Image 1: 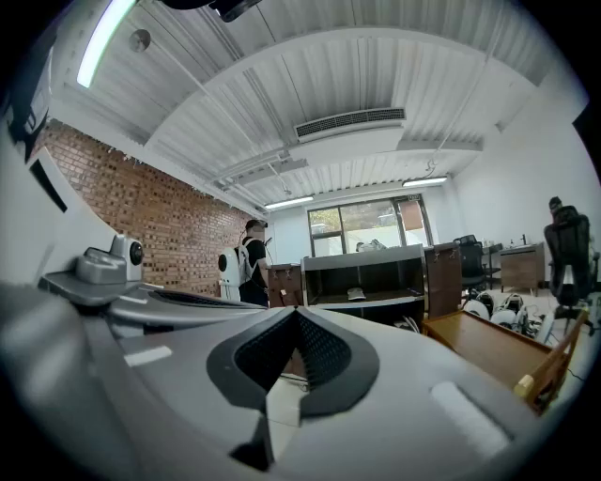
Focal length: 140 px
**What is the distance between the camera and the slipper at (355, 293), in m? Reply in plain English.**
0.90 m.

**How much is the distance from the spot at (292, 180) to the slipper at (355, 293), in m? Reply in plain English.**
They're about 2.80 m apart.

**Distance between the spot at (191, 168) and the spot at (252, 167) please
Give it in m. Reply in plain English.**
Looks like 1.11 m.

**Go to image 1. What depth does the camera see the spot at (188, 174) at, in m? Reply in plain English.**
Close to 1.92 m.

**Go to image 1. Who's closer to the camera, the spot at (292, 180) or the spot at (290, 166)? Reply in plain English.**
I'd say the spot at (290, 166).

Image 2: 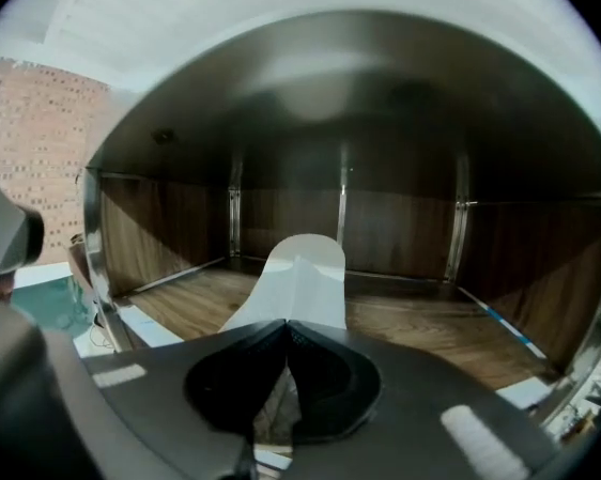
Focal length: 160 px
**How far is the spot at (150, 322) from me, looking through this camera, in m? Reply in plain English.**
Maybe 0.16 m.

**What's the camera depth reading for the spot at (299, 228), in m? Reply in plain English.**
Roughly 0.49 m from the viewpoint.

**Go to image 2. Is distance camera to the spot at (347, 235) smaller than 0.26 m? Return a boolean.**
False

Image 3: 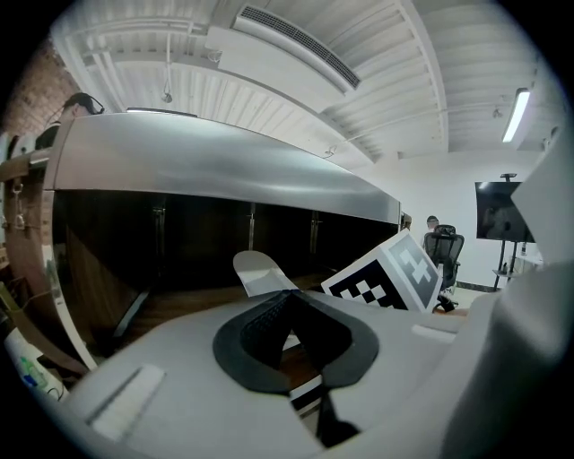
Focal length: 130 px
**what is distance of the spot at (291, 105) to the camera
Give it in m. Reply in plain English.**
Its depth is about 1.57 m.

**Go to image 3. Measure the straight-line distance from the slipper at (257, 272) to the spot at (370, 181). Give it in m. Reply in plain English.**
The distance is about 3.83 m.

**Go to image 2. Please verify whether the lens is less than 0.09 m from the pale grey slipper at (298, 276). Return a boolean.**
False

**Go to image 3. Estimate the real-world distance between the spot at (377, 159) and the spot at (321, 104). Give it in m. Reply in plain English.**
About 2.49 m.

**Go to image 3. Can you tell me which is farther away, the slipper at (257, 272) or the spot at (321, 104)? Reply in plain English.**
The spot at (321, 104), I'd say.

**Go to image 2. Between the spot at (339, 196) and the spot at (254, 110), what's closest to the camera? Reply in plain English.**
The nearer one is the spot at (254, 110).

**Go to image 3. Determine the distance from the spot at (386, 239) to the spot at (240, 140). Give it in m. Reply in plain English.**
0.52 m or so.

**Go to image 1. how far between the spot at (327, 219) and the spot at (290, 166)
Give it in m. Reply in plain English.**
About 2.07 m.

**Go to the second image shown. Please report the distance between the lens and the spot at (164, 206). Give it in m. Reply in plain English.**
About 0.29 m.

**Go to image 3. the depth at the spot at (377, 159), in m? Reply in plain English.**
Roughly 2.97 m from the viewpoint.

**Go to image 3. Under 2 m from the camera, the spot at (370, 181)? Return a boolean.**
False

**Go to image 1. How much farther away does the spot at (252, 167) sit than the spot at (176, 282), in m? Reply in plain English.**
Estimated 0.49 m.

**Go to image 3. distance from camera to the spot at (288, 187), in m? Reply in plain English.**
Somewhere near 0.15 m.

